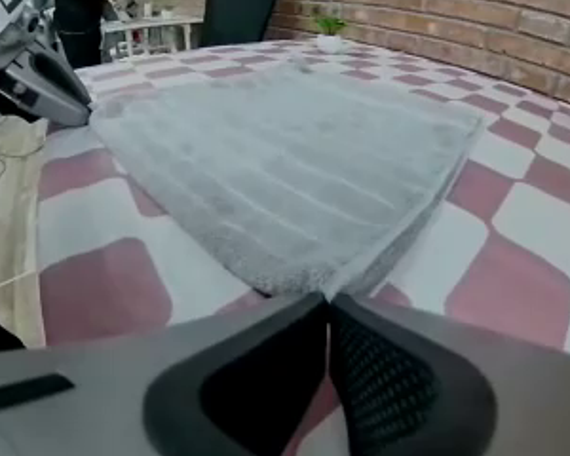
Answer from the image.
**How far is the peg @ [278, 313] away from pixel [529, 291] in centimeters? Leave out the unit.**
Peg not visible

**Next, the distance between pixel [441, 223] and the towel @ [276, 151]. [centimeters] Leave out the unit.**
13.5

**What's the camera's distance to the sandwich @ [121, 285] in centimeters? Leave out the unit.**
Not in frame

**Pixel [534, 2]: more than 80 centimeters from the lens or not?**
Nope

